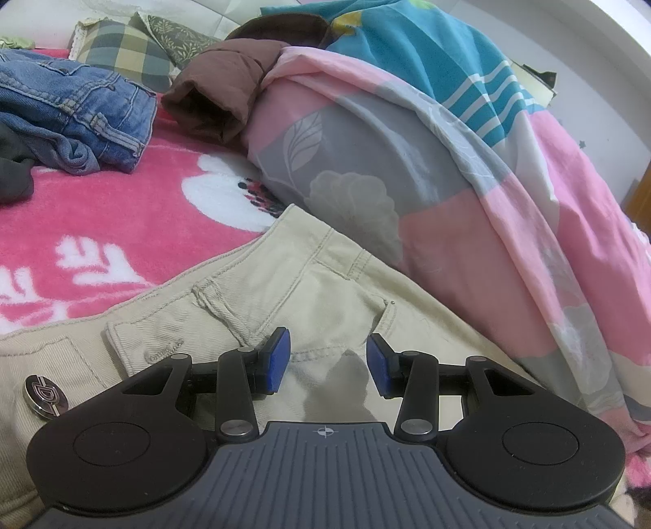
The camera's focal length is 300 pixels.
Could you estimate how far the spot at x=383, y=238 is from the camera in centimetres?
About 27.7cm.
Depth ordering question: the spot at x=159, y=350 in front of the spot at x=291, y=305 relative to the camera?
Yes.
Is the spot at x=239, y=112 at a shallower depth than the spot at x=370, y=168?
No.
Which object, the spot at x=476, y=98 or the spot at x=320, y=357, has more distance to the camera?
The spot at x=476, y=98.
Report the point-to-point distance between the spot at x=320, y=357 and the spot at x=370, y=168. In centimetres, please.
About 17.5cm.
